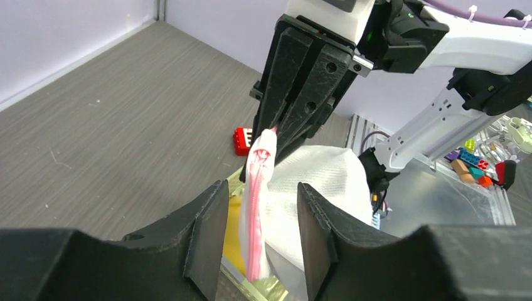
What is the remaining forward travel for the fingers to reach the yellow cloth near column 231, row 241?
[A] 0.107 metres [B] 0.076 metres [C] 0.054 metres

[A] 0.107 metres

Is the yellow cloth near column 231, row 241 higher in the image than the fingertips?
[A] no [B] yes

[A] no

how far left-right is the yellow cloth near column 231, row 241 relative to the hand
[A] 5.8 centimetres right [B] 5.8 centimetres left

[B] 5.8 centimetres left

